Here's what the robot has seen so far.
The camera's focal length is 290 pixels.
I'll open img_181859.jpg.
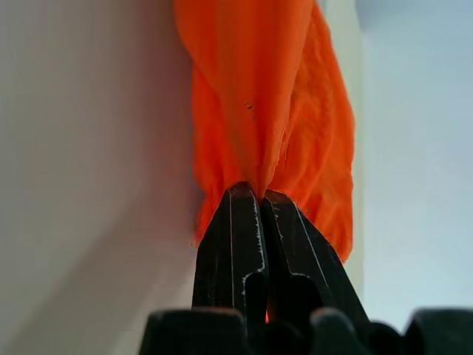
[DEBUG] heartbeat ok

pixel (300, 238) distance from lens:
65 mm
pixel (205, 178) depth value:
119 mm
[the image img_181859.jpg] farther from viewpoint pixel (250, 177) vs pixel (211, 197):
pixel (211, 197)
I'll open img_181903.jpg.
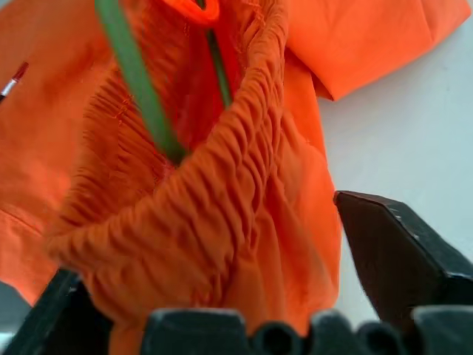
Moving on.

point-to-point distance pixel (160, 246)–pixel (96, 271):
16 mm
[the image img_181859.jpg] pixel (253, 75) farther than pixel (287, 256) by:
30 mm
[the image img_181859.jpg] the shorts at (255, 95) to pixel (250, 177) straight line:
26 mm
